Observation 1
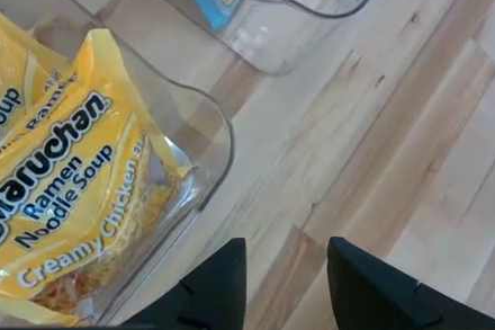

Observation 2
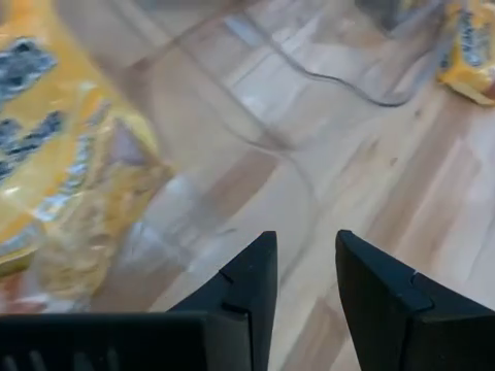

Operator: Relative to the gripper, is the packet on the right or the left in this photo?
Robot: right
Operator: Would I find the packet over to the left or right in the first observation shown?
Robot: left
